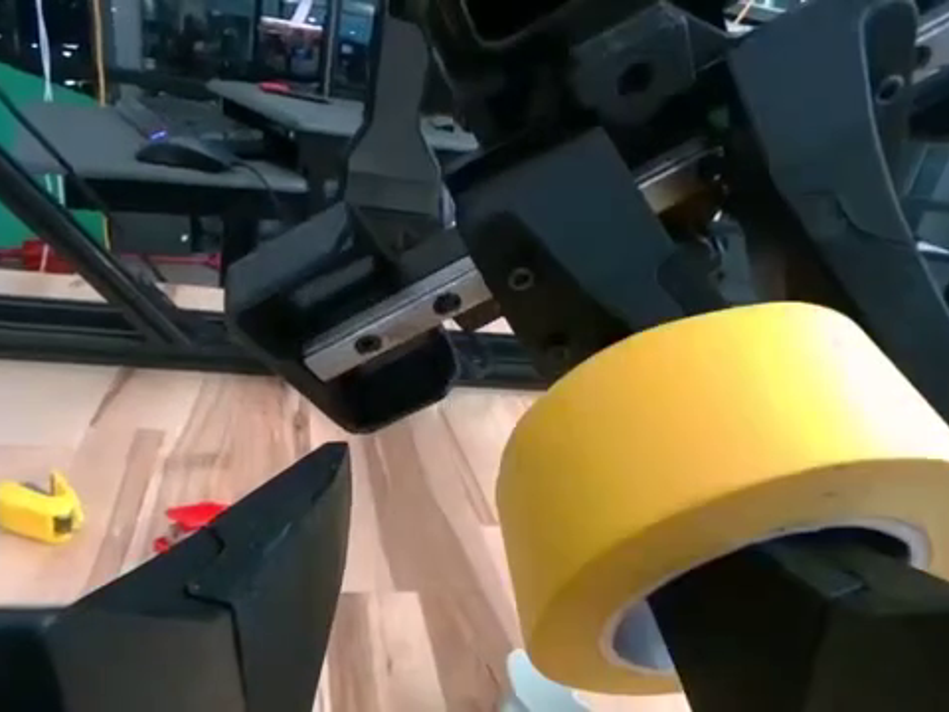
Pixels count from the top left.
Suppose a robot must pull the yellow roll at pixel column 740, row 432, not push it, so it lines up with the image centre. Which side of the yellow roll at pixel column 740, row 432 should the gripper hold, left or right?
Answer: Left.
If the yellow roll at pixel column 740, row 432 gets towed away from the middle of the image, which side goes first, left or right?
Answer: Right.
